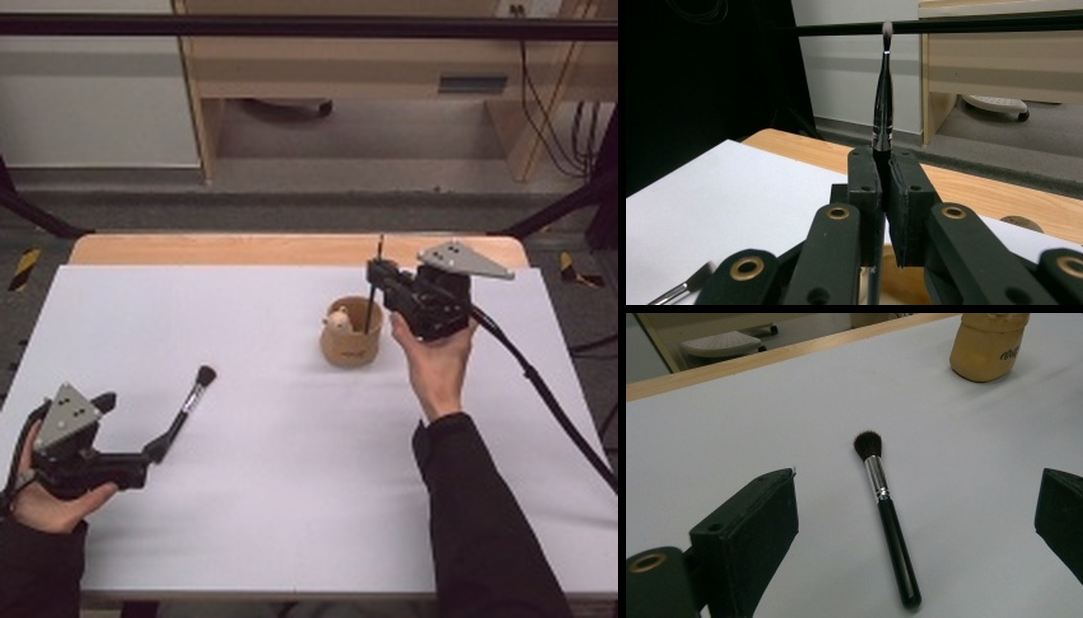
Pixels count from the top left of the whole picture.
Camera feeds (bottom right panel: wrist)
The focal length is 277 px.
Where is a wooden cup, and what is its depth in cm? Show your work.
Position in the image: (987, 351)
Edges: (956, 334), (1018, 353)
Size in pixels = sqrt((1018 - 956)^2 + (353 - 334)^2) = 65 px
Actual size ≈ 7.6 cm
Distance from the camera = focal length * actual size / size in pixels = 277 * 7.6 / 65 = 32.4 cm
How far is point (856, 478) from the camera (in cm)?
23.1
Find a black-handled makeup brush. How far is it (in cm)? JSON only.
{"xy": [890, 525], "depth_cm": 19.0}
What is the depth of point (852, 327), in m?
2.036
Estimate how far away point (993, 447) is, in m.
0.259
